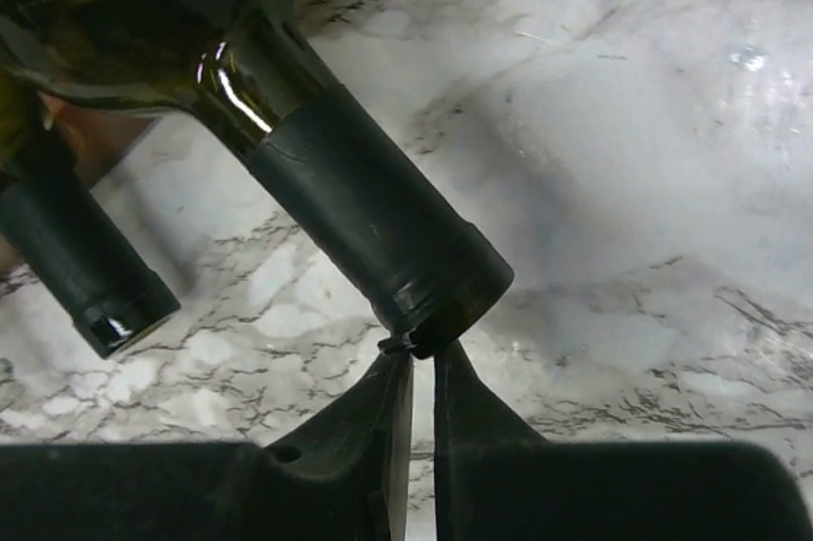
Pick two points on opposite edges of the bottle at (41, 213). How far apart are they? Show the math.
Physical size ≈ 2.8 cm
Edge pixels: (5, 238), (83, 185)
Size in pixels = √((83 - 5)² + (238 - 185)²) = 94 px
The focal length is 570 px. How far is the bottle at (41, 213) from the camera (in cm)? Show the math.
Distance from the camera = focal length · physical size / size in pixels = 570 · 2.8 / 94 = 17.0 cm
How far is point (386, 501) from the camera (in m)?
0.092
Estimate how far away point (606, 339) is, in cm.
16.7
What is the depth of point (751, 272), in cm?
15.0
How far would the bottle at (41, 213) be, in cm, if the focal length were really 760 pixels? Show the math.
Distance from the camera = focal length · physical size / size in pixels = 760 · 2.8 / 94 = 22.6 cm
